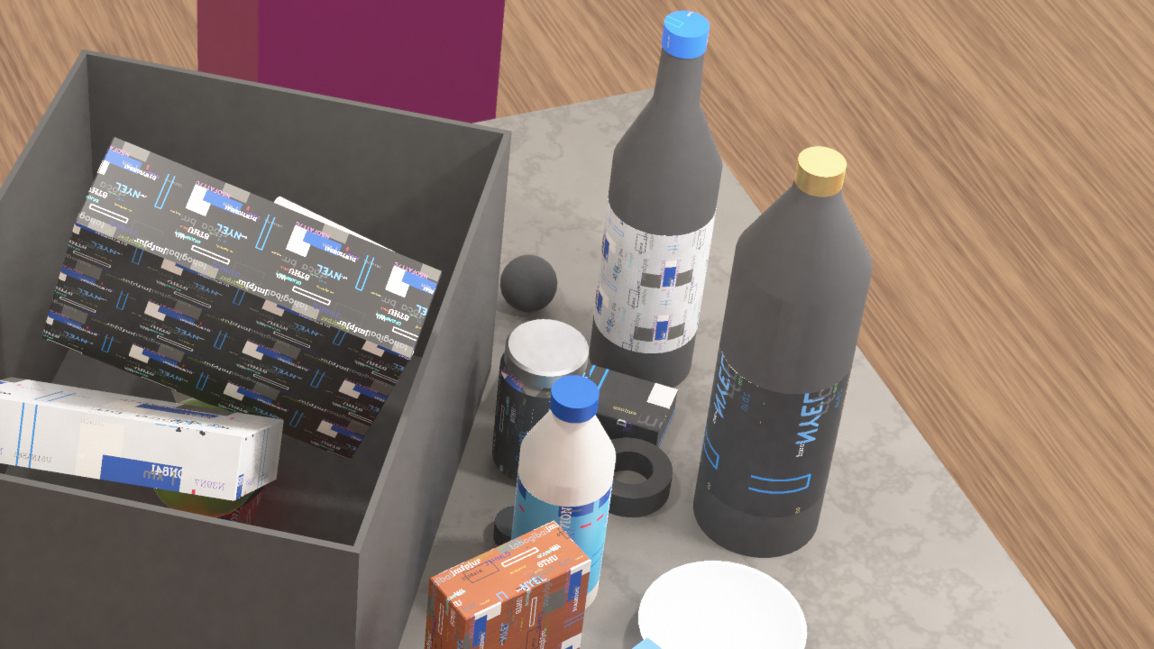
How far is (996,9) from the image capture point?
150.57 inches

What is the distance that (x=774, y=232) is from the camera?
1619 millimetres

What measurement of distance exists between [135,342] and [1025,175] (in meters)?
2.144

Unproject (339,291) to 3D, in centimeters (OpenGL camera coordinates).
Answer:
(-13.9, 1.9, -151.5)

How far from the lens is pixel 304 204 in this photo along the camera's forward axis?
71.50 inches

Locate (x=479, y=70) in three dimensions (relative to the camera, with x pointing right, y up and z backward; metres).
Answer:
(-0.117, 0.304, -3.113)

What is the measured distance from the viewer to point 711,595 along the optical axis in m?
1.733

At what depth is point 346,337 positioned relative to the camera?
1511 millimetres

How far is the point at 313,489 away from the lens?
70.16 inches

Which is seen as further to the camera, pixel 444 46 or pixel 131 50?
pixel 131 50

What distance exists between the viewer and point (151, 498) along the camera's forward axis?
5.781ft

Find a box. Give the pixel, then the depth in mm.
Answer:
[237, 299], 1509 mm

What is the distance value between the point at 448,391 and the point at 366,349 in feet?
0.574

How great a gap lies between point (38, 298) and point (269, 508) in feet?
0.697

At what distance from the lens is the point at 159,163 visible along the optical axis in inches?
59.66

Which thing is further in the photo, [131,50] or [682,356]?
[131,50]

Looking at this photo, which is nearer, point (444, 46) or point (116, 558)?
point (116, 558)

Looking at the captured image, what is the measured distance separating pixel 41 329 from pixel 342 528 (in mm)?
251
